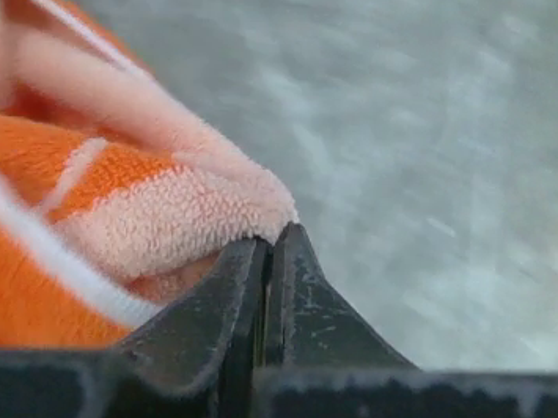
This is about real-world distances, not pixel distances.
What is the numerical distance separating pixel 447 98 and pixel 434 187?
2.10 inches

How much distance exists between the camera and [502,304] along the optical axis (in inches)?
16.44

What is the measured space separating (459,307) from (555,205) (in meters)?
0.098

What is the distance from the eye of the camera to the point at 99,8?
1.001ft

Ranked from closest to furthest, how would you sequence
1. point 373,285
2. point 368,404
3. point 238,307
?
1. point 368,404
2. point 238,307
3. point 373,285

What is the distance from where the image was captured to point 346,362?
0.076 metres

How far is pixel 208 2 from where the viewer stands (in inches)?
12.87

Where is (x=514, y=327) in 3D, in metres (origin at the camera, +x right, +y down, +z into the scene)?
(0.147, 0.073, 0.423)

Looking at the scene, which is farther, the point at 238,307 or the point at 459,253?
the point at 459,253

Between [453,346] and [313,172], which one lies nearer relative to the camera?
[313,172]

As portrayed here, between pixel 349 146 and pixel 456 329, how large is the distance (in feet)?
0.425

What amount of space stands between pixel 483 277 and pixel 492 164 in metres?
0.069

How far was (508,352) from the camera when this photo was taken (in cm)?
42.1

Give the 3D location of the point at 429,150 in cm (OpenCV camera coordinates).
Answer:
(8.7, -3.4, 38.8)

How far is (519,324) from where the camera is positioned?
0.424 metres

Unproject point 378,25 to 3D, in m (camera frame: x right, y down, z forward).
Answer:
(0.055, -0.102, 0.369)

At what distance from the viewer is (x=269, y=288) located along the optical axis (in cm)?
10.7

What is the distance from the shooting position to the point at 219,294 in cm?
10.0

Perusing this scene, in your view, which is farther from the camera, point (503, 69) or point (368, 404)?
point (503, 69)

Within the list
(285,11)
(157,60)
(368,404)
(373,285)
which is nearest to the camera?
(368,404)

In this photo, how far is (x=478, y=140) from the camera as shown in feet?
1.323

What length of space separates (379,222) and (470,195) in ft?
0.218

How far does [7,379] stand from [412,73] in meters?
0.367
